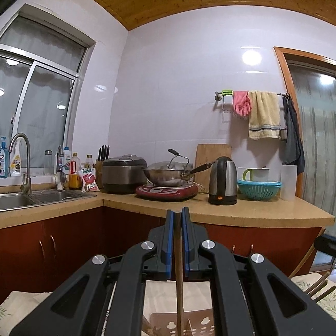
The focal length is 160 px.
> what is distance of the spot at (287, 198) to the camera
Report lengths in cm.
approx. 72.8cm
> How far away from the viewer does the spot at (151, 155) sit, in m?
approx. 1.338m
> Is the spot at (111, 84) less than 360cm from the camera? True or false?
true
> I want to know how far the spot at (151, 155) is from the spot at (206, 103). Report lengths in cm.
approx. 62.7cm
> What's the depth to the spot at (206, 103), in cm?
approx. 115.3cm
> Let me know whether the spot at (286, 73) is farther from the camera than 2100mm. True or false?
false
